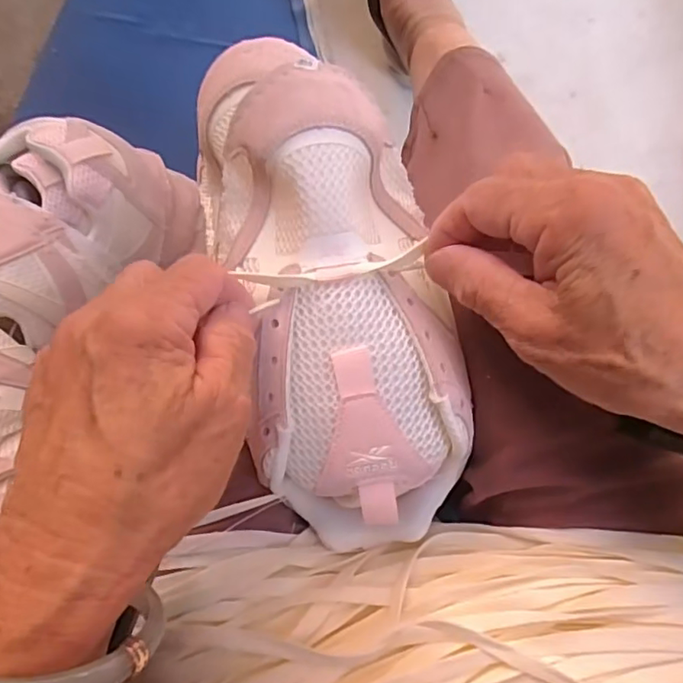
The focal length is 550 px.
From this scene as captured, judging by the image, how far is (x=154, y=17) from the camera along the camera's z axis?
610 millimetres

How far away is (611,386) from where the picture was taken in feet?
0.580

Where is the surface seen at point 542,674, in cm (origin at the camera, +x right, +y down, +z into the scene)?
(8.2, 13.6, 22.7)

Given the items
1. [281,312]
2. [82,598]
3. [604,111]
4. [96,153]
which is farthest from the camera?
[604,111]

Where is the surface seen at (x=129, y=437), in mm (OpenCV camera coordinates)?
(-62, 28, 161)

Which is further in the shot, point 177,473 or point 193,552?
point 193,552

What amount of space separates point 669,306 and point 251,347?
13.8 cm

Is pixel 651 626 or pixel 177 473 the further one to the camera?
pixel 651 626

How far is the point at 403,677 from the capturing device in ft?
0.798

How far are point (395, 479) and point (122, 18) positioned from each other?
1.997ft

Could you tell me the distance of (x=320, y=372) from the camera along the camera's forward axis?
233 mm

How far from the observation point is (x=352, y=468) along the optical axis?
23.5cm

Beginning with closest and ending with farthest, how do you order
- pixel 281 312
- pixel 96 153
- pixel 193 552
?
pixel 281 312
pixel 193 552
pixel 96 153

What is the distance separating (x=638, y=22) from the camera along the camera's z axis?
0.614 meters

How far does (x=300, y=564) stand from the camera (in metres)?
0.274

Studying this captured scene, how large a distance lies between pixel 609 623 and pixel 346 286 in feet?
0.582

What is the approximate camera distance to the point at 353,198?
23.3 cm

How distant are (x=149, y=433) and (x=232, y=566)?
131mm

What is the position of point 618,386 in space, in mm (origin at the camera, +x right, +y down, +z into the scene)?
(87, 14, 175)

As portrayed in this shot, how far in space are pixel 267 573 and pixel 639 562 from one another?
16.7 centimetres

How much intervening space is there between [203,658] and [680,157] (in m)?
0.672

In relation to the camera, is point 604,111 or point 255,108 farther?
point 604,111

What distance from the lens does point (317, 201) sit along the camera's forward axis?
22.3 cm
